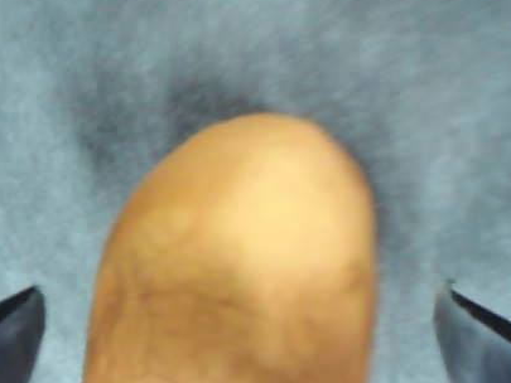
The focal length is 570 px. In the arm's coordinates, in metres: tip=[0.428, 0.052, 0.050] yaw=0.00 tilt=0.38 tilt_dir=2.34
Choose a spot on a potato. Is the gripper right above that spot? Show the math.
Potato: at (232, 295)
Going straight down, the gripper lands at: (253, 327)
Gap right in the image ≈ 0.003 m
Gap up in the image ≈ 0.015 m
Image right, in the arm's axes = (cos(yaw), sin(yaw)) = (cos(0.00), sin(0.00)) = (1.000, 0.000)
Image up, in the arm's axes = (-sin(yaw), cos(yaw)) = (0.000, 1.000)
Move = gap right × image right + gap up × image up = 0.003 × (1.000, 0.000) + 0.015 × (0.000, 1.000) = (0.003, 0.015) m
Target = tip + move = (0.428, 0.052) + (0.003, 0.015) = (0.431, 0.067) m
Length of the move = √(0.003² + 0.015²) = 0.015 m
Lined up (within 0.02 m)? 0.015 < 0.02, so yes
